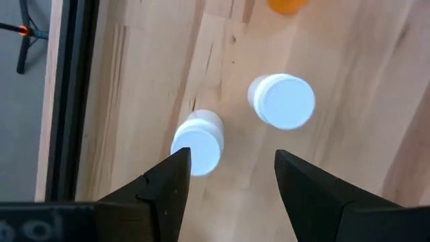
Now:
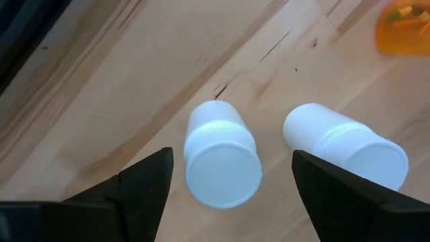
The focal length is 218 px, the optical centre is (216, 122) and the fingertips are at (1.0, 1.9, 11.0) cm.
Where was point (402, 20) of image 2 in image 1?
out of view
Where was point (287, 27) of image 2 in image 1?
[209, 41]
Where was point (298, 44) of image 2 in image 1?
[224, 46]
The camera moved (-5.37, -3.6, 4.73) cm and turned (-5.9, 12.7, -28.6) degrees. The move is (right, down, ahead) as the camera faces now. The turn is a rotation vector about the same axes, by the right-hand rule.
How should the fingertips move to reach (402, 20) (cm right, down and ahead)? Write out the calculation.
In image 1: out of view, so can't triangulate
Depth by eye ≈ 14.1 cm
Right of the camera ≈ 12.2 cm
Down from the camera ≈ -6.7 cm
Offset = (right, down, depth) - fingertips = (12.2, -6.7, 14.1) - (1.0, 1.9, 11.0) = (11.2, -8.6, 3.1) cm
Between the fingers? no
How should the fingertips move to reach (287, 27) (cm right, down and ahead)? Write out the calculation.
In image 1: (209, 41)
Lens distortion: small
Corrected for the turn = (209, 41) rotated by (5.9, -12.7, 28.6) degrees = (208, 9)
Parallax in x = 208 - 287 = -79 px
Pixels from centre = 208 - 216 = -8 px
Depth = (focal length · move right - pixels from centre · move ahead) / parallax = (218 · (-5.37) - (-8) · 4.73) / (-79) = (-1170.66 - (-37.84)) / (-79) = -1132.82 / (-79) = 14.3 cm
Right of the camera = (x - centre x) · depth / focal length = (287 - 216) · 14.3 / 218 = 4.7 cm
Down from the camera = (y - centre y) · depth / focal length = (27 - 122) · 14.3 / 218 = -6.2 cm
Offset = (right, down, depth) - fingertips = (4.7, -6.2, 14.3) - (1.0, 1.9, 11.0) = (3.7, -8.1, 3.3) cm
Between the fingers? no
